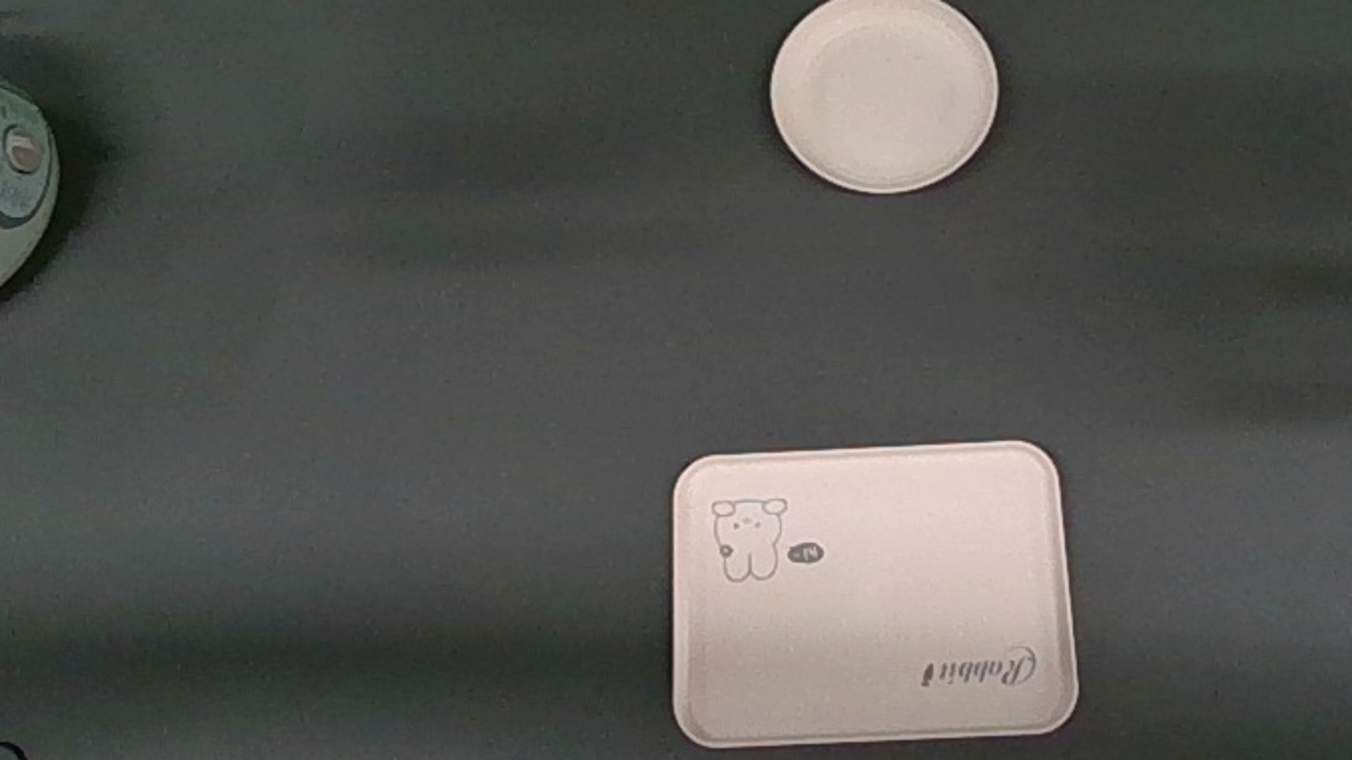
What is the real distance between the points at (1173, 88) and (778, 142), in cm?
35.1
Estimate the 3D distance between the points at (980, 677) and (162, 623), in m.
0.638
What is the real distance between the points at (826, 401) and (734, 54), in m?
0.330
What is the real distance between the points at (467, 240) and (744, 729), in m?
0.466
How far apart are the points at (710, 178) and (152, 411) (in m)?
0.502
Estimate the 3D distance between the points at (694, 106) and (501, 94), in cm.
17.6
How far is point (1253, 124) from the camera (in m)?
1.128
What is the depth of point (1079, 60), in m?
1.160
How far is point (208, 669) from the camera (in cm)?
100.6
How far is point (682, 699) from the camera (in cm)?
98.2
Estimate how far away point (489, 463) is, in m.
1.054
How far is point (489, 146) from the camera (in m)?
1.156
